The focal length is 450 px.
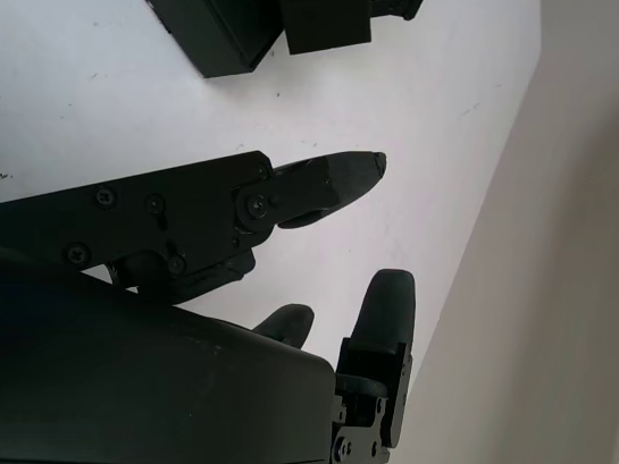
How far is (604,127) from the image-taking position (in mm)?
1178

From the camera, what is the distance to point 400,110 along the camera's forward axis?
0.472m

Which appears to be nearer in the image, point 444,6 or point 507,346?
point 444,6

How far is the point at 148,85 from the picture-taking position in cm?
22.7

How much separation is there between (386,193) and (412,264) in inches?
6.05

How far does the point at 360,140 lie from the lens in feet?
1.360

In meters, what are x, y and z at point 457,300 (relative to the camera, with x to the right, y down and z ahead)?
(0.315, 0.146, 0.952)

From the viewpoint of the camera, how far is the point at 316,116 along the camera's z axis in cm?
35.0

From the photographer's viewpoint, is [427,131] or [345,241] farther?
[427,131]

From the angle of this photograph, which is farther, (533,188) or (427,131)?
(533,188)

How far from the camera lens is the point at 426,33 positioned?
0.492 meters

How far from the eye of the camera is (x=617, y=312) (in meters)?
0.985

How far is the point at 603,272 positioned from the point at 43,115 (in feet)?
3.875

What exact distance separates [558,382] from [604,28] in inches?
38.16

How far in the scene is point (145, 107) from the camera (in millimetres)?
228

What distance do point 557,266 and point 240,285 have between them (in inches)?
40.05

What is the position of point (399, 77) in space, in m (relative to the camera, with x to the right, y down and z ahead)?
(0.091, -0.156, 0.458)
